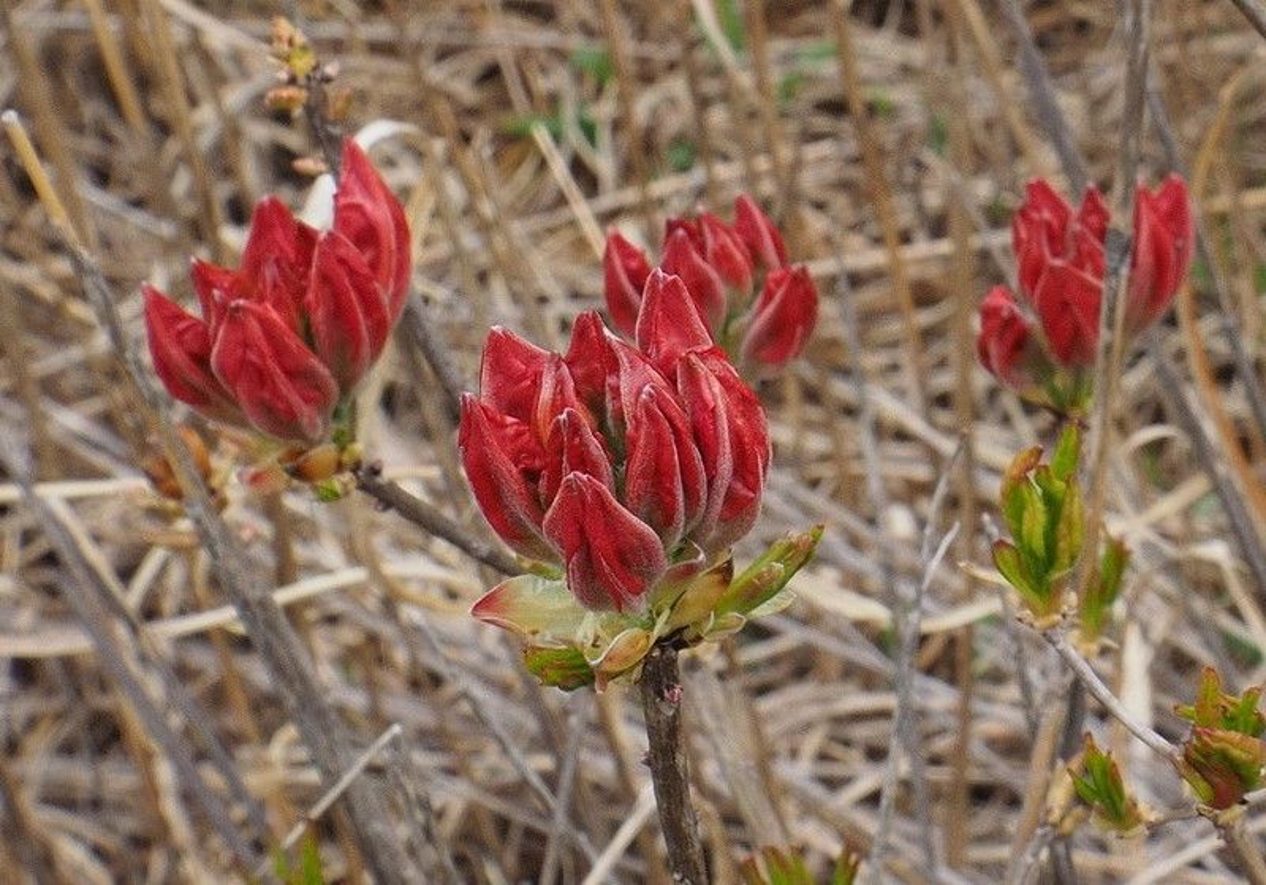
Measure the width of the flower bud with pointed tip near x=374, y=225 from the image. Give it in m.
0.012
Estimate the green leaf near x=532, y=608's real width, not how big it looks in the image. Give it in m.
0.010
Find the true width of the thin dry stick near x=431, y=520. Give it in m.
0.005
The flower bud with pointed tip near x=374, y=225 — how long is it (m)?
0.035
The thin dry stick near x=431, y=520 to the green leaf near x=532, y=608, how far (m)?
0.079
